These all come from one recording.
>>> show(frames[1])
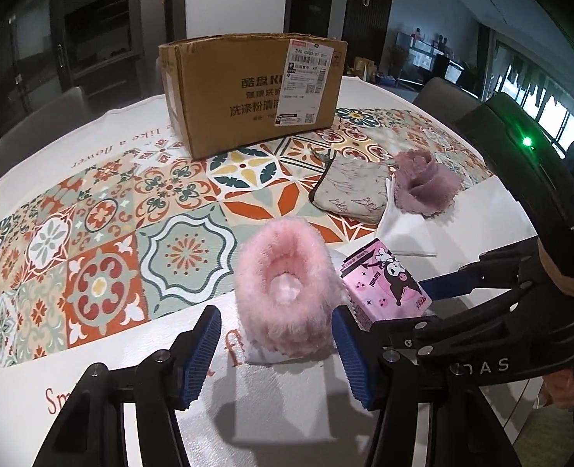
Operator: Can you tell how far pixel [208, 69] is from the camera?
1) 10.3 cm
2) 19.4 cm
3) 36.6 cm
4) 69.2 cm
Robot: 2
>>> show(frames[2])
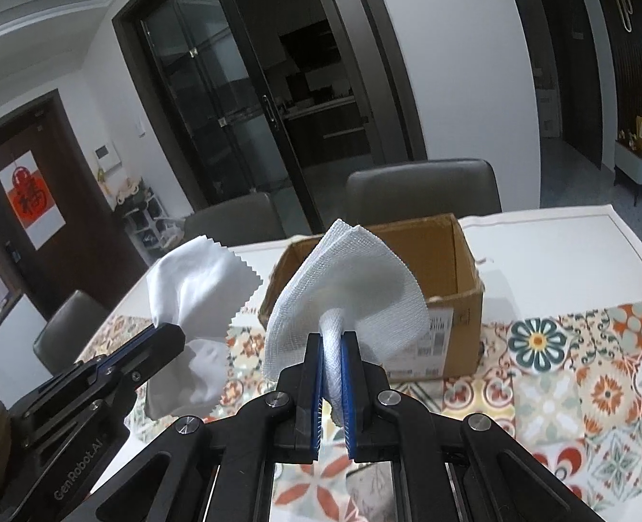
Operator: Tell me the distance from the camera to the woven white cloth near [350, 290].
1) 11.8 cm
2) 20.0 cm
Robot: 1
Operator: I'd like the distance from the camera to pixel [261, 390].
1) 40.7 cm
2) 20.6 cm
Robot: 1
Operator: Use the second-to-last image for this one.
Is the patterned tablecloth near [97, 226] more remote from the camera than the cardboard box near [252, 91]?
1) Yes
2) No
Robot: 2
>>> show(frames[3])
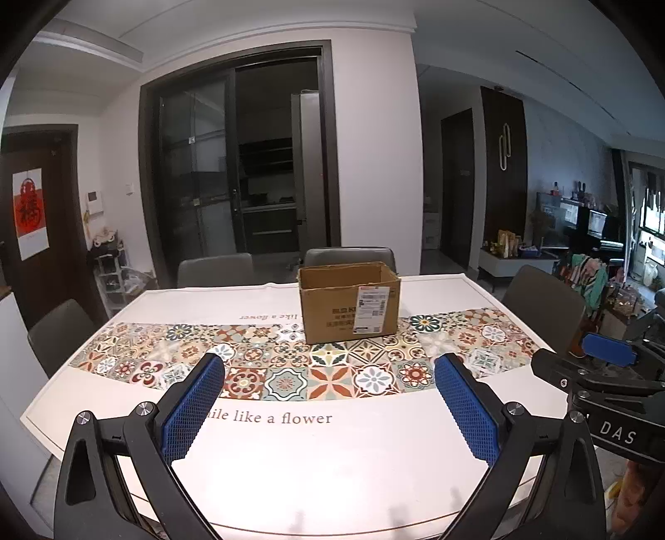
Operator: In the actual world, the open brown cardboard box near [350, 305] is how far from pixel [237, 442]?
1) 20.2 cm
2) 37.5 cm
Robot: 2
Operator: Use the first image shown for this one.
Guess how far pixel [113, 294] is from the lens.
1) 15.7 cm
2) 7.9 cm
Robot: 1
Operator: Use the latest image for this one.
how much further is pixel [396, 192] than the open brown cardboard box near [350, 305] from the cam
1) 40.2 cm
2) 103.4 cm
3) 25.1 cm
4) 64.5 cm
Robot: 2
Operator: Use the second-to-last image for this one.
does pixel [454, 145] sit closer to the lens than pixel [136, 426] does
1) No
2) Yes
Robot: 1
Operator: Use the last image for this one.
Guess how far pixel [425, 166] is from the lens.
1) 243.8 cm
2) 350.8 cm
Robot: 2
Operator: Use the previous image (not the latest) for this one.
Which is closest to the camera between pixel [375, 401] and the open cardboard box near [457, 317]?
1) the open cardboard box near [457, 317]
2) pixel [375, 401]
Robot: 2
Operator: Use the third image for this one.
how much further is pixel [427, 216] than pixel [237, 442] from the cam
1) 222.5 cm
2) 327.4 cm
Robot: 2
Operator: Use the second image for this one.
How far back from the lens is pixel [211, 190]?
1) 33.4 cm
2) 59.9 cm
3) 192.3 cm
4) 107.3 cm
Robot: 3
